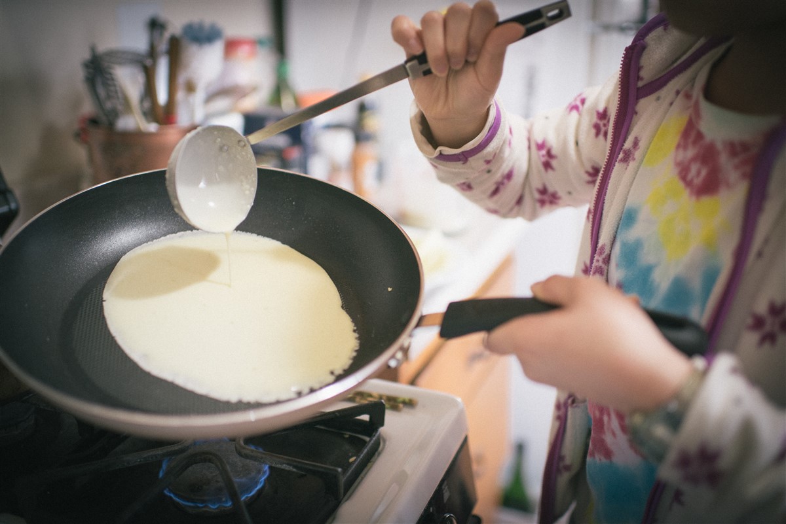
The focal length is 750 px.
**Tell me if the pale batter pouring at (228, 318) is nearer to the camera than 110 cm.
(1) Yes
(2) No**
1

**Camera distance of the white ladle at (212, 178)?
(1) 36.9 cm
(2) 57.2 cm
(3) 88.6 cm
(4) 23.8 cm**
2

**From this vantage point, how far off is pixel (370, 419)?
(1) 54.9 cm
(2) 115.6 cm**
1

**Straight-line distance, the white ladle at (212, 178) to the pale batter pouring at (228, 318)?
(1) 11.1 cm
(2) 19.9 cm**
1

